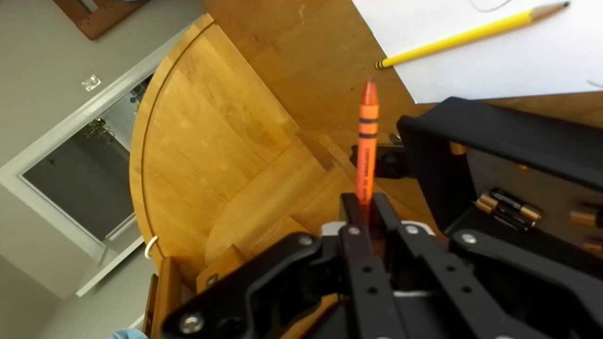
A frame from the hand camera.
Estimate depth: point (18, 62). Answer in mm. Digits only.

2393

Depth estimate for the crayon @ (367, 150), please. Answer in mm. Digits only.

151

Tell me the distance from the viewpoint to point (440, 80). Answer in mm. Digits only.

283

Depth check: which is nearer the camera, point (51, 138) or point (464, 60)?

point (464, 60)

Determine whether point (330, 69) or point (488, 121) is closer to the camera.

point (488, 121)

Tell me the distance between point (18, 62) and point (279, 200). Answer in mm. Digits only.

2693

